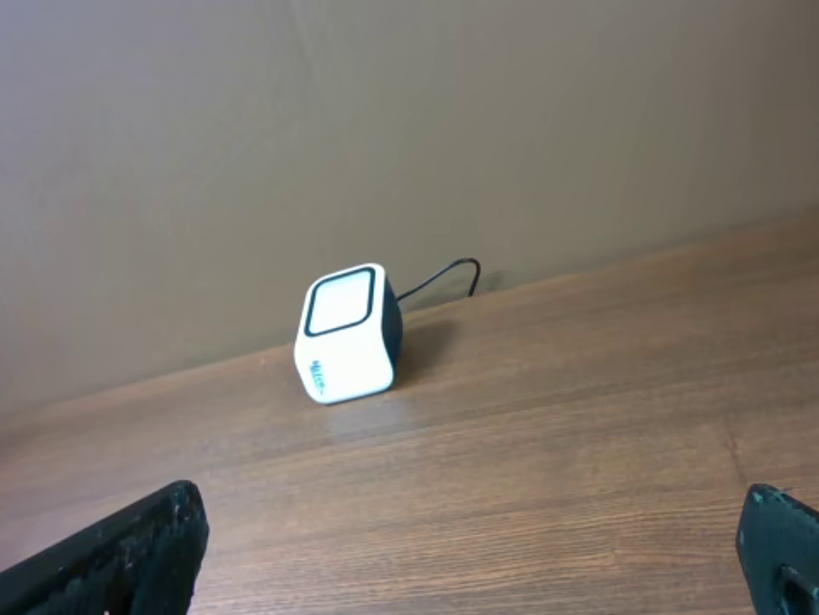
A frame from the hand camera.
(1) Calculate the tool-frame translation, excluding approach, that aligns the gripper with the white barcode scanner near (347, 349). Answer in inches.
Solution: left: 4.6 in, then down: 6.8 in
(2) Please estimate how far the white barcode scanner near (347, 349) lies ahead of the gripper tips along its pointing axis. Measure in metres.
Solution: about 0.367 m
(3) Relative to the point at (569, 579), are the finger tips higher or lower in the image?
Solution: higher
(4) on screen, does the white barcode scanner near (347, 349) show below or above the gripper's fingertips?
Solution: above
